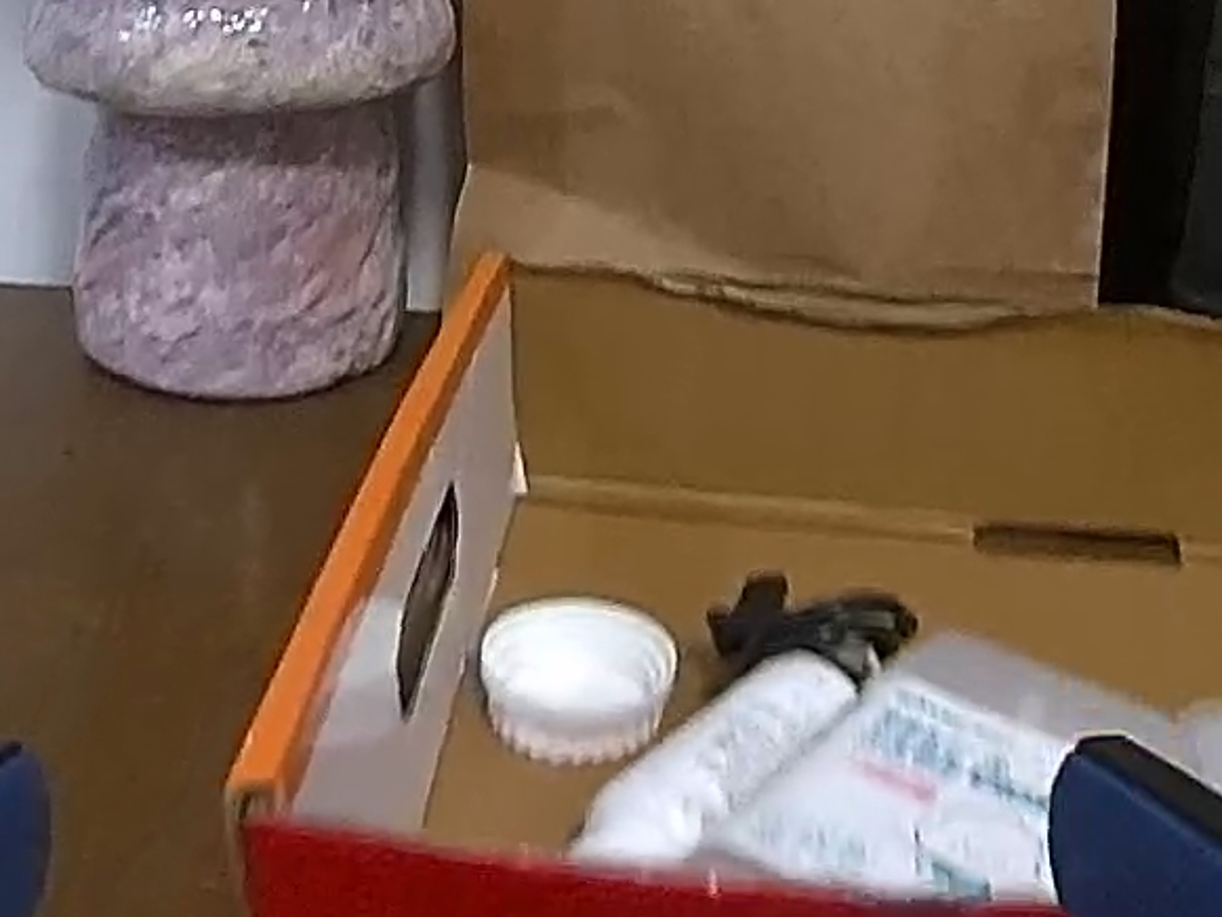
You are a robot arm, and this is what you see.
Q1. Please tell me the depth of the red cardboard box as seen from the camera.
(1) 278 millimeters (2) 404 millimeters
A1. 2

Q2. What's the actual width across the white plastic cap at pixel [579, 674]?
(1) 98 millimeters (2) 40 millimeters (3) 155 millimeters (4) 62 millimeters
A2. 2

